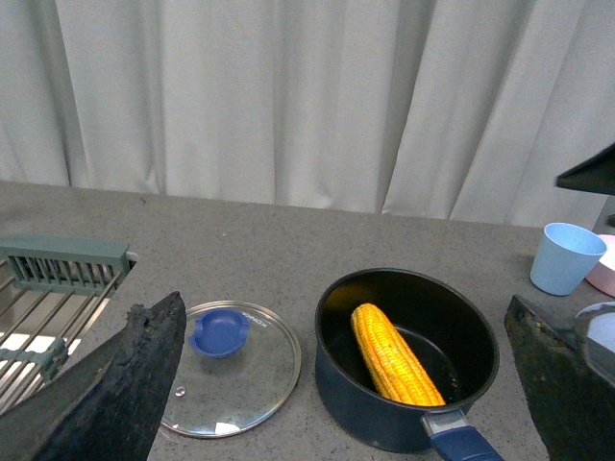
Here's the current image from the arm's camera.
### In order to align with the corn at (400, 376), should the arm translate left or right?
Going by the photo, right.

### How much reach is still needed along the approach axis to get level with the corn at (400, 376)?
15.2 cm in the pointing direction.

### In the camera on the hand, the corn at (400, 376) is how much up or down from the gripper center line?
21.0 cm down in the tool frame.

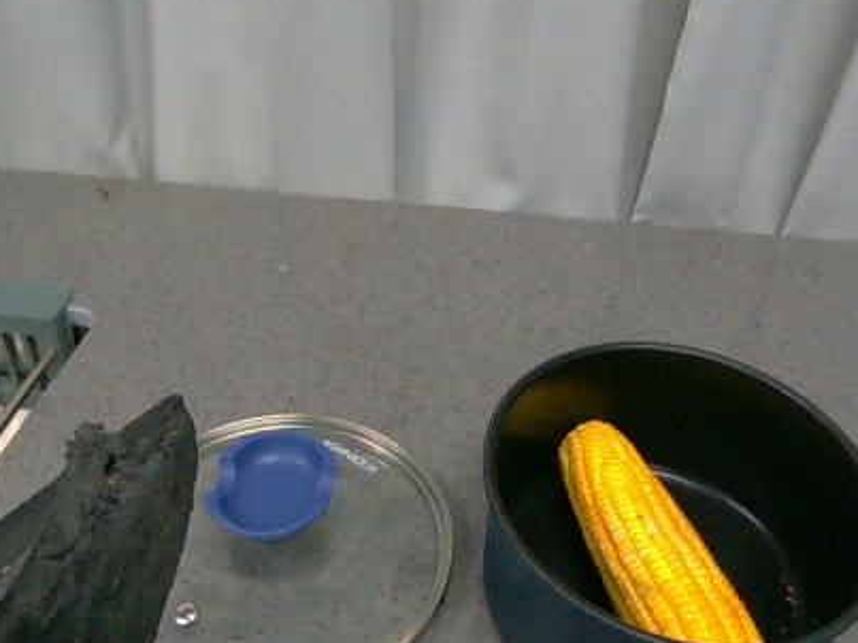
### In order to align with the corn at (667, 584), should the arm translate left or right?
Going by the photo, right.

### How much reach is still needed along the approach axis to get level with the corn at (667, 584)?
15.3 cm in the pointing direction.

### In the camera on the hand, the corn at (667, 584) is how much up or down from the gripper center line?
21.2 cm down in the tool frame.

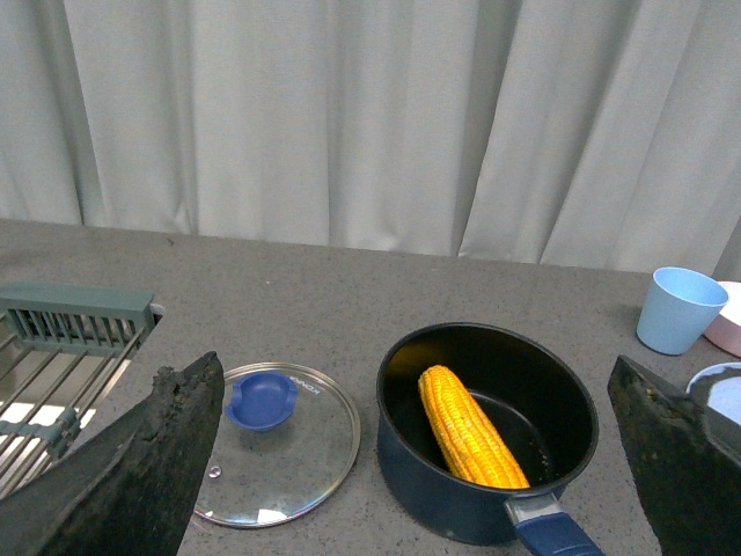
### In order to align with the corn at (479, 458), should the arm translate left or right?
Going by the photo, right.

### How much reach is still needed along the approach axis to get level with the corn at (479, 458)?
15.1 cm in the pointing direction.

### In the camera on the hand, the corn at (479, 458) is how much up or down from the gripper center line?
21.3 cm down in the tool frame.

